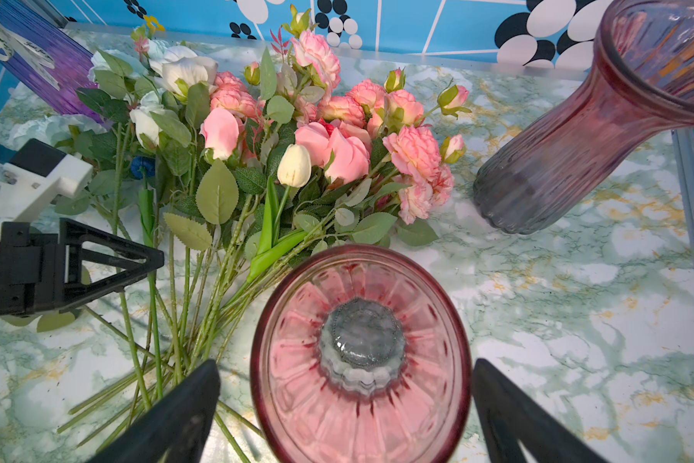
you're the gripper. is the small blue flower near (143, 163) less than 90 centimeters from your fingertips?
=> Yes
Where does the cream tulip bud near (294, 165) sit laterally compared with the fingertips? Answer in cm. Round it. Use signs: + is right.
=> -5
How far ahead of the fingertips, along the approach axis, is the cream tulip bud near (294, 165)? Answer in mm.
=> 218
